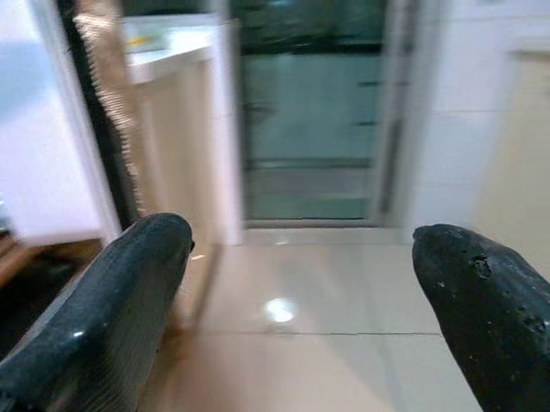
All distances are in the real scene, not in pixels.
A straight line from the point at (190, 314) to the point at (464, 278) would be 95.2 centimeters long.
The point at (430, 277) sits 9.0 centimeters from the camera.
The depth of the point at (464, 278) is 7.6 centimeters.
The distance from the camera to the point at (498, 286) is 6.7 centimeters.
The point at (525, 183) lies at roughly 98.1 centimeters from the camera.
Of the point at (190, 314) and the point at (494, 377), the one with the larger depth is the point at (190, 314).
The vector from the point at (482, 33) to the point at (498, 286) has a length of 115.2 centimeters.
From where the picture was taken, the point at (482, 33) is about 96.3 centimeters away.
